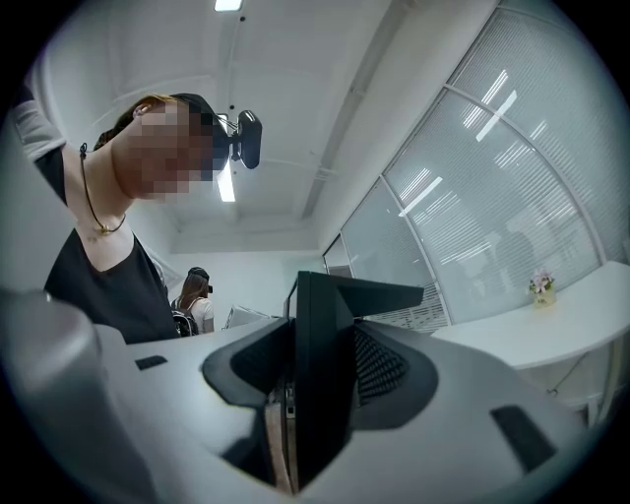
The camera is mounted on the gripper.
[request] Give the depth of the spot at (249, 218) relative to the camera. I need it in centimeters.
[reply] around 305 cm
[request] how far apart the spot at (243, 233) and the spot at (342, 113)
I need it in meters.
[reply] around 2.72 m
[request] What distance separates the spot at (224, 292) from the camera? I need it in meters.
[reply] around 2.25 m
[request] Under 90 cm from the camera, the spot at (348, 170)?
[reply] nope
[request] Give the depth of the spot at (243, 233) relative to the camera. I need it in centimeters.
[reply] around 286 cm
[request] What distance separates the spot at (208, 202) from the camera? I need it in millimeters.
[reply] around 2341 mm
